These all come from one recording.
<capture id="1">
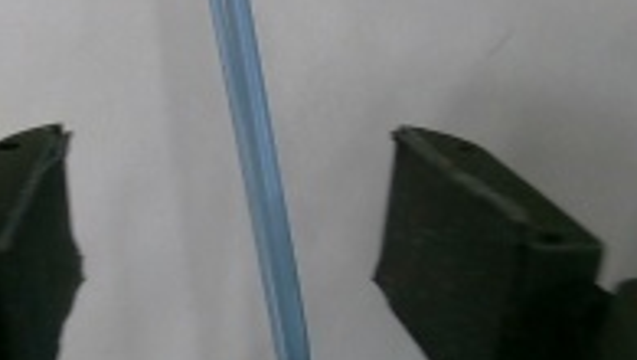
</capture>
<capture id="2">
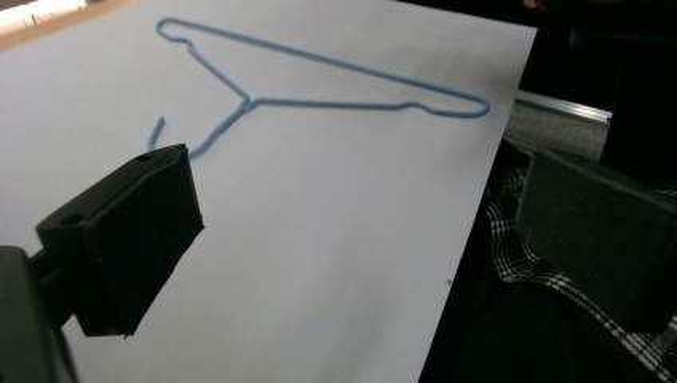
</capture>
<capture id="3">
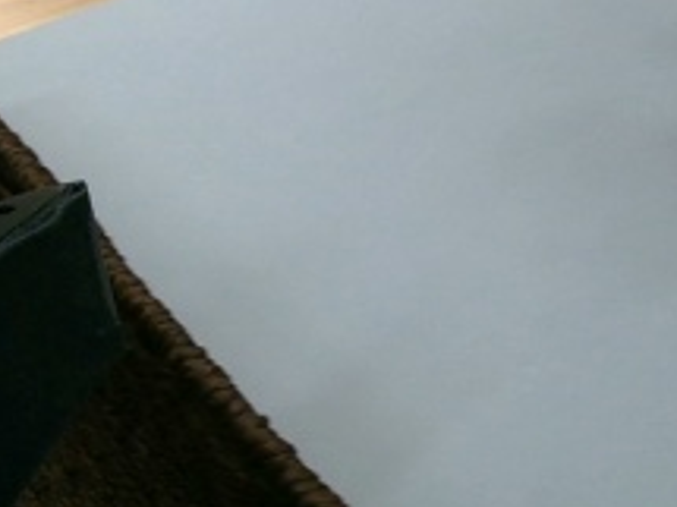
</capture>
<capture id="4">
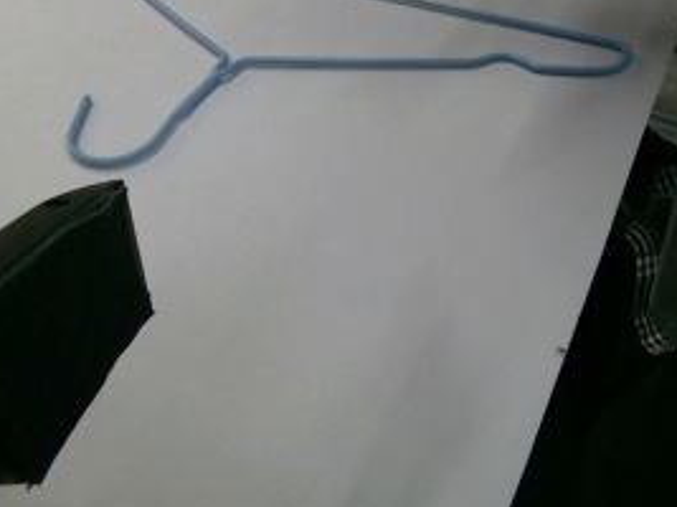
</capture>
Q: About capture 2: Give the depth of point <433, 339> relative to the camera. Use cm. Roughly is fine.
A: 18 centimetres.
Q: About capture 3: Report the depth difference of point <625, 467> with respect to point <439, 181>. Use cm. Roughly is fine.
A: -10 centimetres.
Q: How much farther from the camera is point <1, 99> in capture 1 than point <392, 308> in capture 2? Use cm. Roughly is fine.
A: 5 centimetres.
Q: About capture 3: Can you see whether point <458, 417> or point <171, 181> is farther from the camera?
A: Point <171, 181>.
